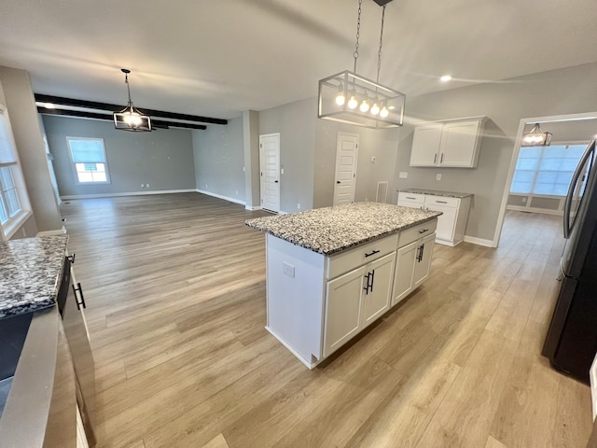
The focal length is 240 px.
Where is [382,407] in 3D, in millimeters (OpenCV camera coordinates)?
(507, 1100, 1469)

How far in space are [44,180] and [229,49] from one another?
382 cm

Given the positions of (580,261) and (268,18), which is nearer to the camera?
(580,261)

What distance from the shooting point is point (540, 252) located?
4.04m

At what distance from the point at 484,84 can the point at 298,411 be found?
17.0 ft

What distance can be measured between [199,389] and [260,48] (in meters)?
3.48

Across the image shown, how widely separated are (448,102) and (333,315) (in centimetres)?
465

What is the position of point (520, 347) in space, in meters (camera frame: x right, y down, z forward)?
(1.77, 0.99, 1.96)

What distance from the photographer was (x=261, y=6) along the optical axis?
7.18 ft

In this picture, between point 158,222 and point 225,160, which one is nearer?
point 158,222

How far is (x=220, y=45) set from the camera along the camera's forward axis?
291 cm

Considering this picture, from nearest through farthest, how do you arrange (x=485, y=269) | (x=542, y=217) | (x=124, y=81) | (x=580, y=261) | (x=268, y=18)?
(x=580, y=261) < (x=268, y=18) < (x=485, y=269) < (x=124, y=81) < (x=542, y=217)

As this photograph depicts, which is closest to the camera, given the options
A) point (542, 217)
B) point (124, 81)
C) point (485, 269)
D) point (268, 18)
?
point (268, 18)

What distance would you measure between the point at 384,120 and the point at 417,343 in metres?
2.01

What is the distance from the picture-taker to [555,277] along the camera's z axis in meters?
3.13

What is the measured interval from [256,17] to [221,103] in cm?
379

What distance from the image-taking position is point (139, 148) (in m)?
9.12

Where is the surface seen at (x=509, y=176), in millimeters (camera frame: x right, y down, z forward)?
(3374, -752, 3908)

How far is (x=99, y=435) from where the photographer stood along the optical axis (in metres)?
1.28

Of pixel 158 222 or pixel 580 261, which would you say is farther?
pixel 158 222

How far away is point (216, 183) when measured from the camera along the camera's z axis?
9227 mm

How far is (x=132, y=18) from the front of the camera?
2.38 metres

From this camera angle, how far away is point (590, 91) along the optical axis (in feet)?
10.4
